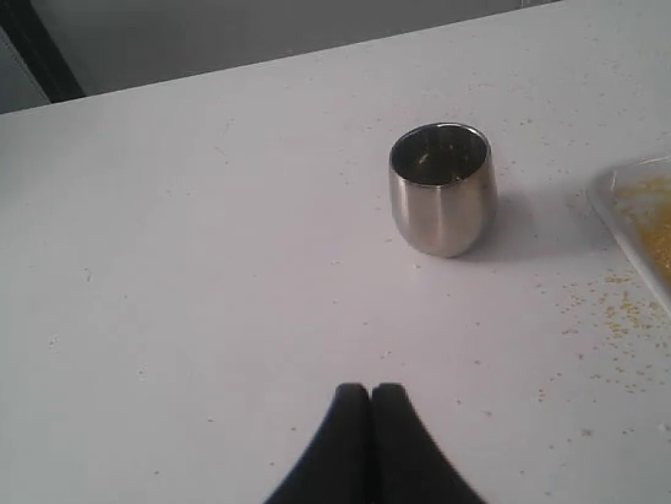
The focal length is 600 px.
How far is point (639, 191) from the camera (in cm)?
44.5
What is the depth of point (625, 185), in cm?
45.1
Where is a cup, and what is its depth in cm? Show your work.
Location: (431, 193)
Opposite edges: (442, 123), (442, 256)
Size in pixels = 256 − 123 = 133 px
Real size ≈ 9.2 cm
Depth = focal length × real size ÷ size in pixels = 600 × 9.2 ÷ 133 = 41.5 cm
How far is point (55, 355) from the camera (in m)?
0.441
